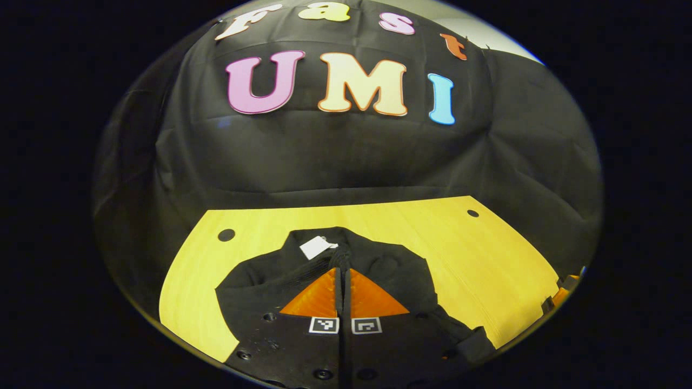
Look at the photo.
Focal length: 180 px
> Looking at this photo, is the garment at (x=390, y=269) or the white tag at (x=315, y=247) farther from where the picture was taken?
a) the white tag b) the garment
a) the white tag
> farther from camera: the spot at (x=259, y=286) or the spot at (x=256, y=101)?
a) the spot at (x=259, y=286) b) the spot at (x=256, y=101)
b) the spot at (x=256, y=101)
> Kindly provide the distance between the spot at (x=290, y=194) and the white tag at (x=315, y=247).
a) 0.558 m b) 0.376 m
b) 0.376 m
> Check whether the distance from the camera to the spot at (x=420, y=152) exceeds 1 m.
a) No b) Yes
a) No
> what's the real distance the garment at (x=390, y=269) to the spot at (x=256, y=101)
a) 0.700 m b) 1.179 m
a) 0.700 m
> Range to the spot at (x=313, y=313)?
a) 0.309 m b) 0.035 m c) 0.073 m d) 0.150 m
c) 0.073 m
